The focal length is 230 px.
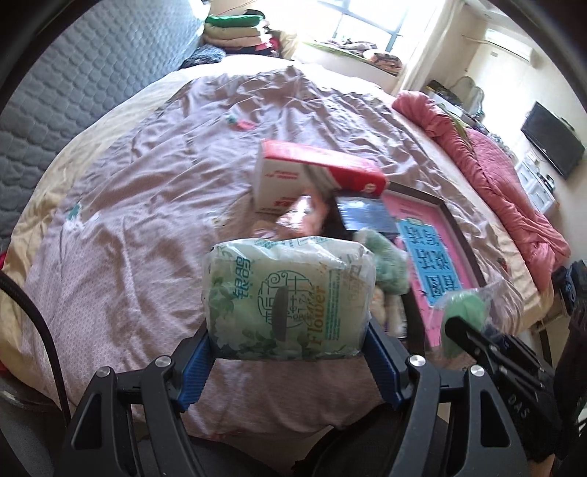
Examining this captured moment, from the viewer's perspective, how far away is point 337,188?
0.921ft

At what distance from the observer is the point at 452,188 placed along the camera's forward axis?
51.5 centimetres

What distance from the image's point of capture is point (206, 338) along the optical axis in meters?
0.091

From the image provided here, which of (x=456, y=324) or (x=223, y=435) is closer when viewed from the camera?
(x=456, y=324)

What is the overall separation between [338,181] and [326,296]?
22.1 cm

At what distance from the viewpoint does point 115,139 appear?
0.301 m

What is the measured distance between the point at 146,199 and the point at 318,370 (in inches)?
11.96

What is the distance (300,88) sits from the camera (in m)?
0.597

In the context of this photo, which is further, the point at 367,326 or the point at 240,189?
the point at 240,189

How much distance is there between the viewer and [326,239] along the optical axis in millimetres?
100

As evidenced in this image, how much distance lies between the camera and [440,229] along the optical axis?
39.3 centimetres

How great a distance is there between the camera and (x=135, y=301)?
0.186m

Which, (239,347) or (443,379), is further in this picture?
(239,347)

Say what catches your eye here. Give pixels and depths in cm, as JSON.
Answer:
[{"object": "tissue pack", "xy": [290, 294], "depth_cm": 9.0}]

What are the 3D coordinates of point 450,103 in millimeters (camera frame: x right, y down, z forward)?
(2176, -2102, 1951)

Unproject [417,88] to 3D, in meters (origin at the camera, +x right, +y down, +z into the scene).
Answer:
(1.709, -2.271, 2.048)

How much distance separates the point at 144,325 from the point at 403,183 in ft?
1.715

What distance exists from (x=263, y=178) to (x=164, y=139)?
0.255 metres
